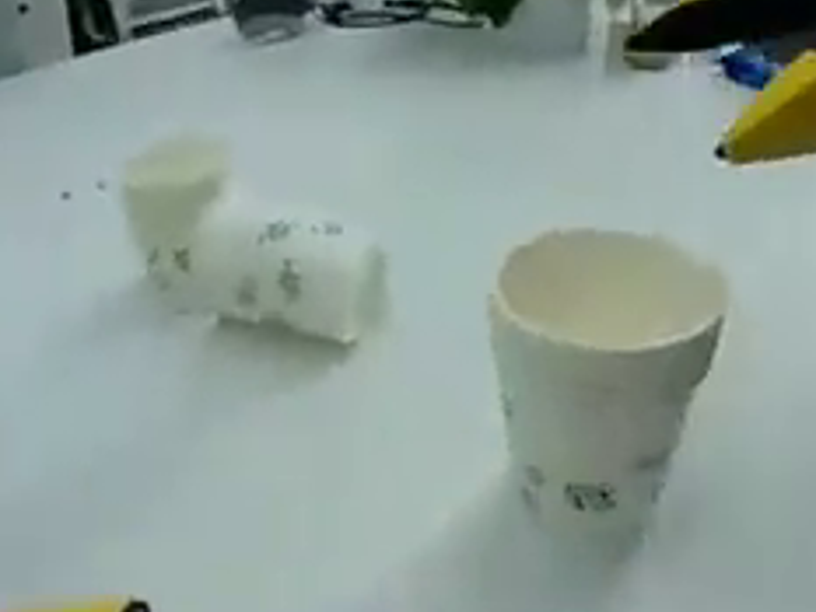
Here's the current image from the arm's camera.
viewer distance to the paper cup near (604, 312) = 26 centimeters.
the paper cup near (604, 312) span across = 6 centimeters.
the paper cup near (604, 312) longest visible dimension = 11 centimeters.
